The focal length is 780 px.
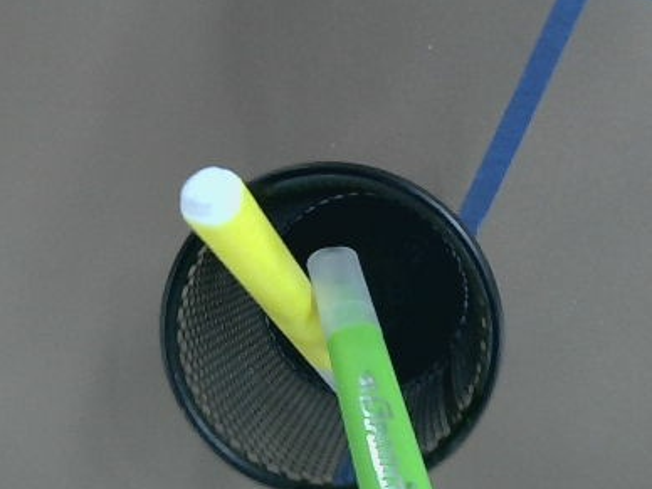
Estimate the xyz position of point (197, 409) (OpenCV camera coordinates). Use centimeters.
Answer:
(-3.5, 4.5, 21.1)

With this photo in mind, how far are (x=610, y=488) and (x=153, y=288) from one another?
0.635ft

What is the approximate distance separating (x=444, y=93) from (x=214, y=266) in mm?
117

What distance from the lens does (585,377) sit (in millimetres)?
287

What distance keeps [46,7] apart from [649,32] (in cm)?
22.5

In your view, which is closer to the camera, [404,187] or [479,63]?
[404,187]

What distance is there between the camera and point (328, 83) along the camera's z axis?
0.966 ft

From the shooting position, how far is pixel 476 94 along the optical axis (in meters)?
0.287

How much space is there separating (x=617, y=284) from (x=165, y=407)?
182mm

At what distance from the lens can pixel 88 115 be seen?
1.010ft

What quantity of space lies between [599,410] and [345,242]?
0.380ft

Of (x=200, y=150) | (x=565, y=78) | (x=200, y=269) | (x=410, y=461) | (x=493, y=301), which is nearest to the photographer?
(x=410, y=461)

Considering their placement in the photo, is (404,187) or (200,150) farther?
(200,150)

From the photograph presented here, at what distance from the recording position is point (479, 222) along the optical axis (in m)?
0.290

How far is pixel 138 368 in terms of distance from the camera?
31.1 centimetres

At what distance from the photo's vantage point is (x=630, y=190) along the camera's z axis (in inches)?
11.06

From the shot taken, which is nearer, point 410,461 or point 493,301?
point 410,461

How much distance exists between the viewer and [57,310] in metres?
0.314

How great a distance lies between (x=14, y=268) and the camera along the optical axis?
12.43 inches

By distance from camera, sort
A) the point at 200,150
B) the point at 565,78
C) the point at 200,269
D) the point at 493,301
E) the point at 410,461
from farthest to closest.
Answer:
the point at 200,150, the point at 565,78, the point at 200,269, the point at 493,301, the point at 410,461

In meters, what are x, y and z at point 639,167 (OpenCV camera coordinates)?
(0.115, -0.028, 0.280)

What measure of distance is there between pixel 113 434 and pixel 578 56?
23.2 cm

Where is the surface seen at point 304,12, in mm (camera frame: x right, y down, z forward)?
(-8, -86, 294)
